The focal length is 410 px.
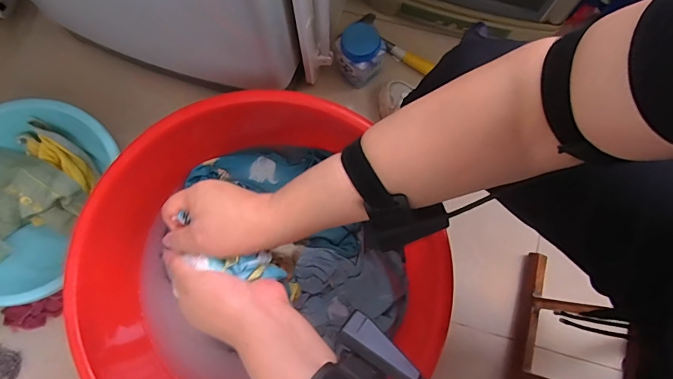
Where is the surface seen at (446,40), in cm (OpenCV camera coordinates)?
(23.8, -32.1, 87.8)

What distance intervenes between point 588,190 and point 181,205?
37.4 centimetres

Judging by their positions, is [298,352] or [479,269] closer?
[298,352]

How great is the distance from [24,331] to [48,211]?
22.7 cm

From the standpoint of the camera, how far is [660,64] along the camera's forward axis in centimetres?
25.5

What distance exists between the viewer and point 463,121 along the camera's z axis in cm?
29.5

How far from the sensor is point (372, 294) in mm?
705

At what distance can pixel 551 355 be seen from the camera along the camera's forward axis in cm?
74.7

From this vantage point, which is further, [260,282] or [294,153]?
[294,153]

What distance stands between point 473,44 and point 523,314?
0.535 m

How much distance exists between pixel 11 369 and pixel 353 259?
0.652m

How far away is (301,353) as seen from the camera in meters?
0.312

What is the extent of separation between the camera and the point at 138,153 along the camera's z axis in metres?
0.665

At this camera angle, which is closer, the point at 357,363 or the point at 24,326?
the point at 357,363

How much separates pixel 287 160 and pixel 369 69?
0.240m

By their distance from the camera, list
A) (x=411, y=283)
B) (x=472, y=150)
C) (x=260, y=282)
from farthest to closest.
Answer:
1. (x=411, y=283)
2. (x=260, y=282)
3. (x=472, y=150)

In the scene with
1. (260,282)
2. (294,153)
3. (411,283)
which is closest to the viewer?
(260,282)

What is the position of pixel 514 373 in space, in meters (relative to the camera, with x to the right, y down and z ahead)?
(0.305, 0.314, 0.709)

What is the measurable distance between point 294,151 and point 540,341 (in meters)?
0.582

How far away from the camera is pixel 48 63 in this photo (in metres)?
0.955

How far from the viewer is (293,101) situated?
0.666 m

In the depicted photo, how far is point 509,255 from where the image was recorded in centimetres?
76.0

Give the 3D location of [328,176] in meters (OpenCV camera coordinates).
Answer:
(-0.007, -0.011, 0.336)
